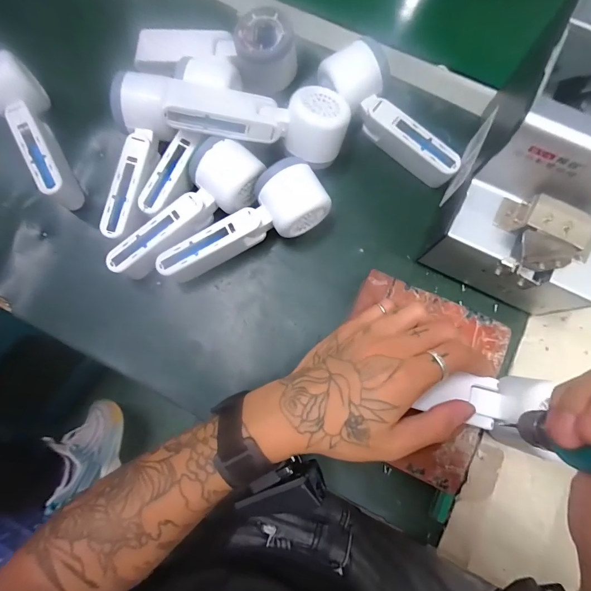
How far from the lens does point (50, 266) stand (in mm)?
346

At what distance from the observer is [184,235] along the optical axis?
0.34m

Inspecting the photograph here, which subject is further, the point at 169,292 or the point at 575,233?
the point at 169,292

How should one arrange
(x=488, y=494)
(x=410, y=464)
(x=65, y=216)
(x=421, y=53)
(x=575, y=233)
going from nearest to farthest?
(x=575, y=233), (x=410, y=464), (x=488, y=494), (x=65, y=216), (x=421, y=53)

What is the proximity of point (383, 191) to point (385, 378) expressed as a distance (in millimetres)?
218

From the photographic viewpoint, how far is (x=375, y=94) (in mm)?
348

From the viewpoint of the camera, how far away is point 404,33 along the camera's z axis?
77.1 cm

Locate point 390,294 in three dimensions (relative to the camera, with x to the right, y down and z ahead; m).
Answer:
(0.082, -0.001, 0.310)

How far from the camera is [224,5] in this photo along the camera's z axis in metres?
0.40

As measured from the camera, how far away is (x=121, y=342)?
0.35m

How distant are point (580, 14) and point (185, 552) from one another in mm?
572

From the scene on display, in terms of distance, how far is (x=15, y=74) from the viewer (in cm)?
34.6

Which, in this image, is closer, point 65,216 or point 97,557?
point 97,557

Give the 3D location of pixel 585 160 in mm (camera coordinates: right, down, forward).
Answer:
(183, -85, 226)

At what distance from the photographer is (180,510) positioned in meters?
0.26

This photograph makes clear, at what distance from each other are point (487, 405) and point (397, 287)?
114mm

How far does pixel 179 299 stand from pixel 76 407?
81.5cm

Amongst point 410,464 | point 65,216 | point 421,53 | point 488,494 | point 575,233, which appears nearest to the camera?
point 575,233

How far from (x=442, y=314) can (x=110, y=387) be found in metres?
1.02

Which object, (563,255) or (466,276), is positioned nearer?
(563,255)

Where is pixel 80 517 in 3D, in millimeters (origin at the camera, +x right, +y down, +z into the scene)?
(-162, 166, 269)

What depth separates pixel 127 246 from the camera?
0.32m

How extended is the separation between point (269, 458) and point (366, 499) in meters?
0.12
